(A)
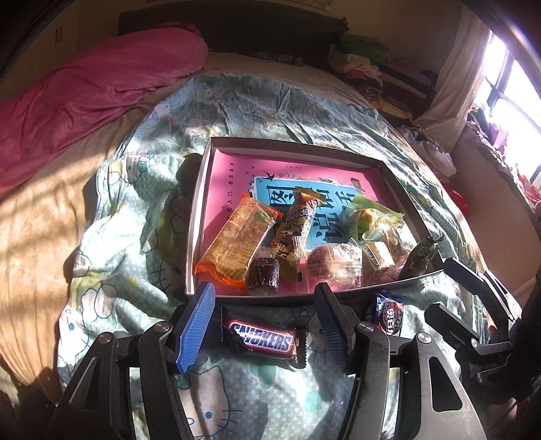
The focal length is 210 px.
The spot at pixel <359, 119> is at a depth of 53.9 cm.
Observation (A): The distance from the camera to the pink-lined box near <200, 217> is 21.3 cm.
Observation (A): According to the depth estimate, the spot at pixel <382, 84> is 115.3 cm from the camera.
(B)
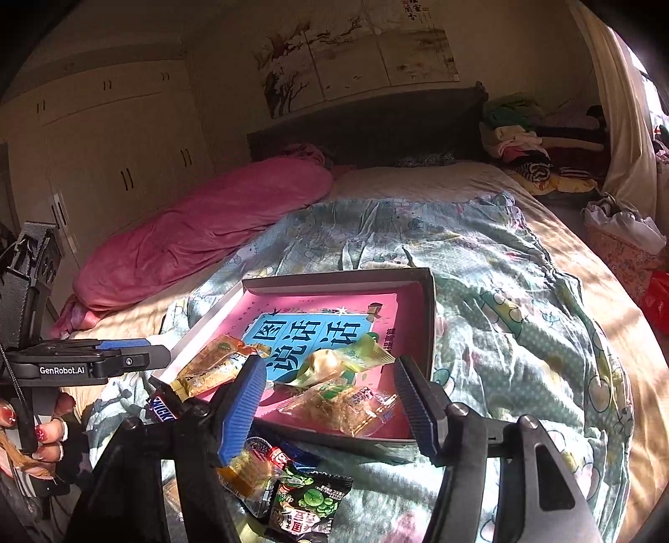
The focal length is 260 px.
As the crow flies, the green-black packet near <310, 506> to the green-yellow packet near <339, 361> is 12.2 cm.
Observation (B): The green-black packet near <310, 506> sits 12.3 cm from the camera.
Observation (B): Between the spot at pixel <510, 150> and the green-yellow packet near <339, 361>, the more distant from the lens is the spot at pixel <510, 150>.
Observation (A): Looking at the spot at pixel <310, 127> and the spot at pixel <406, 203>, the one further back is the spot at pixel <310, 127>.
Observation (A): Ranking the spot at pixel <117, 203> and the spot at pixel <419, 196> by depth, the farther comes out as the spot at pixel <419, 196>.
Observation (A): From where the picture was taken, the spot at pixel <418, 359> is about 5.0 cm away.
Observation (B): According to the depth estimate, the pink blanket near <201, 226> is 69.2 cm from the camera.
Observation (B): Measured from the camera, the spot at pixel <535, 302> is 23.5 cm away.
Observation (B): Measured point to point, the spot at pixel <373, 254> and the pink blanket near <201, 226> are 54.4 cm apart.
